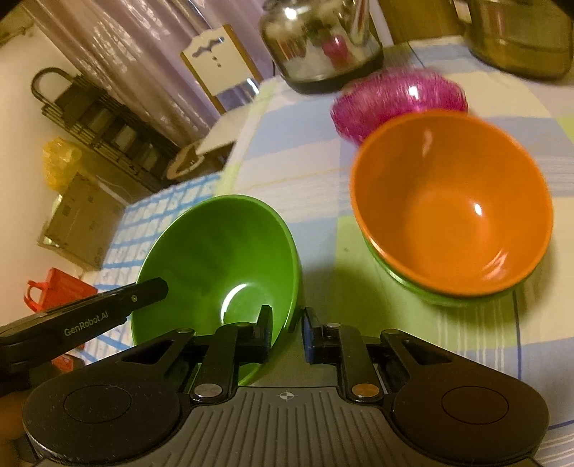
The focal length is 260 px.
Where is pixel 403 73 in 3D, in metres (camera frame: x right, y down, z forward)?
(0.174, -0.258, 0.306)

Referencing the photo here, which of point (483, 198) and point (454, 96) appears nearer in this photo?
point (483, 198)

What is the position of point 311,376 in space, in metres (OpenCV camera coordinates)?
(0.023, 0.113, 0.219)

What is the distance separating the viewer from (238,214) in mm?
183

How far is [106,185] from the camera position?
4.923 ft

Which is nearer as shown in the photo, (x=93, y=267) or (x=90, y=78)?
(x=93, y=267)

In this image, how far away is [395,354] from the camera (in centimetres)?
7.2

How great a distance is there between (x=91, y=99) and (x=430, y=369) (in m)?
2.38

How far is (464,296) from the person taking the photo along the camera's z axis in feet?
0.40

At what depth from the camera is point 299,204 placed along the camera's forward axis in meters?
0.33

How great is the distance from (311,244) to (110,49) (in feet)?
6.55

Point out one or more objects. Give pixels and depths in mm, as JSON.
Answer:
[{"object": "orange bowl", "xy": [452, 205], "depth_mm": 204}]

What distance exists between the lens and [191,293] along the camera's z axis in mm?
206

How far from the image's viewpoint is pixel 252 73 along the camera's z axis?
4.155 ft

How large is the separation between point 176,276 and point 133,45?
1838mm

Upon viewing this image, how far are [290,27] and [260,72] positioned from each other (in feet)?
3.86

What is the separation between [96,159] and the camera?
144.3 cm

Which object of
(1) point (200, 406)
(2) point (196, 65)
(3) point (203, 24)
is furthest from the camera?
(2) point (196, 65)
